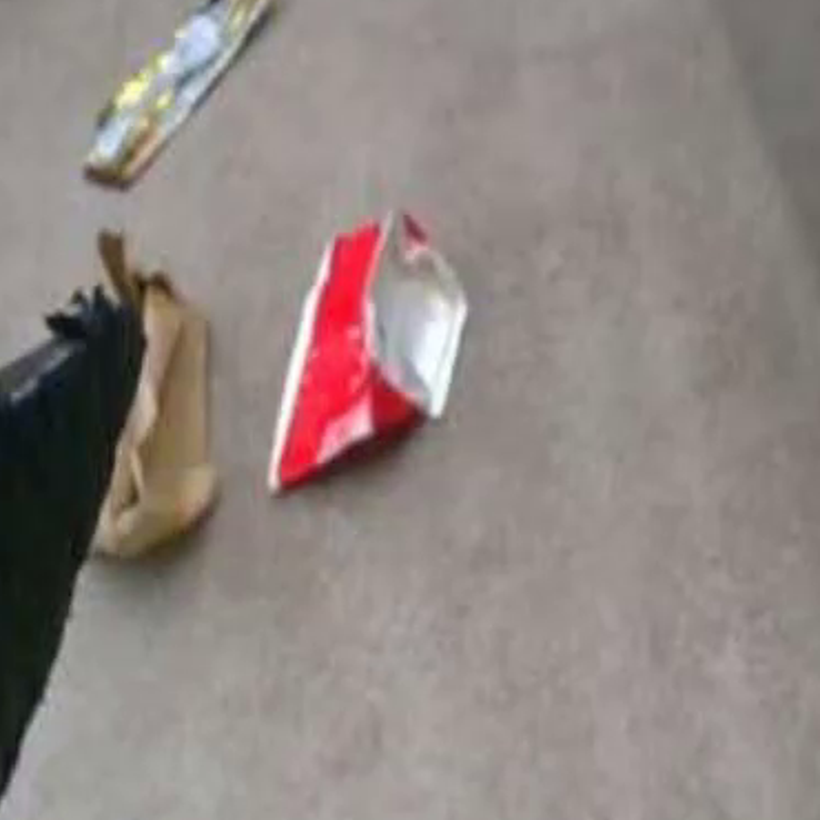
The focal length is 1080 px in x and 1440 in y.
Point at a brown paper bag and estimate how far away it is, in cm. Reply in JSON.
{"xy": [165, 479], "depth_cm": 58.4}
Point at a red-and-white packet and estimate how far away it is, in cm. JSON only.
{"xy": [373, 364], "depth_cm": 59.6}
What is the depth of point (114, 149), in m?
0.84
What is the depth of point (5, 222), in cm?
82.4
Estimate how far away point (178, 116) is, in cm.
85.2
